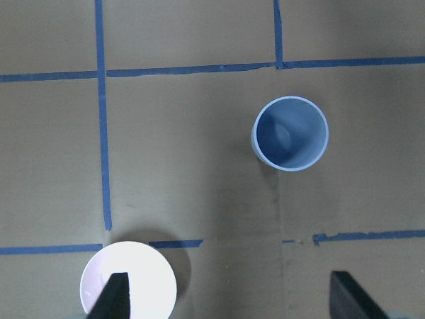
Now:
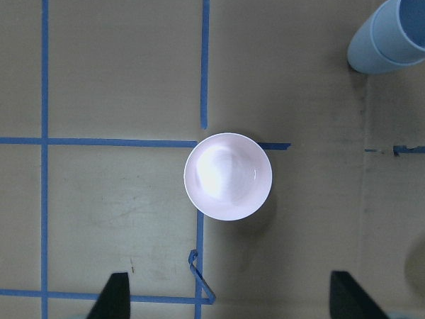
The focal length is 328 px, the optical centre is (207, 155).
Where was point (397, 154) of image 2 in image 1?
[317, 244]
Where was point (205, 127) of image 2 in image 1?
[109, 228]
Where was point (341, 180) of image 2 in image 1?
[260, 276]
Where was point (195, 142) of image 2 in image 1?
[98, 246]
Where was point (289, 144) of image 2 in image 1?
[201, 241]
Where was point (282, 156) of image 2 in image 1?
[195, 253]
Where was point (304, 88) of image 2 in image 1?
[212, 180]
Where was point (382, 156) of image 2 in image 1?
[301, 246]
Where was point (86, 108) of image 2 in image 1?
out of view
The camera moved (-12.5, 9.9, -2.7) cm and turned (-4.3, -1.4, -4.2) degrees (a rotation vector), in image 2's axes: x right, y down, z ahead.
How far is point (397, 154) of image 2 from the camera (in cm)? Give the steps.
Match in image 1: (317, 244)
Lens distortion: small
With the camera's turn undone = (317, 244) rotated by (4.3, 1.4, 4.2) degrees = (318, 227)
Parallax in x = 318 - 397 = -79 px
Pixels from centre = 318 - 207 = 111 px
Depth = (focal length * move right - pixels from centre * move ahead) / parallax = (328 * (-12.5) - 111 * (-2.7)) / (-79) = (-4100 - (-299.7)) / (-79) = -3800.3 / (-79) = 48.1 cm
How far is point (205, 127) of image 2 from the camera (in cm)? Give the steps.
Match in image 1: (109, 228)
Lens distortion: small
With the camera's turn undone = (109, 228) rotated by (4.3, 1.4, 4.2) degrees = (115, 195)
Parallax in x = 115 - 205 = -90 px
Pixels from centre = 115 - 207 = -92 px
Depth = (focal length * move right - pixels from centre * move ahead) / parallax = (328 * (-12.5) - (-92) * (-2.7)) / (-90) = (-4100 - 248.4) / (-90) = -4348.4 / (-90) = 48.3 cm
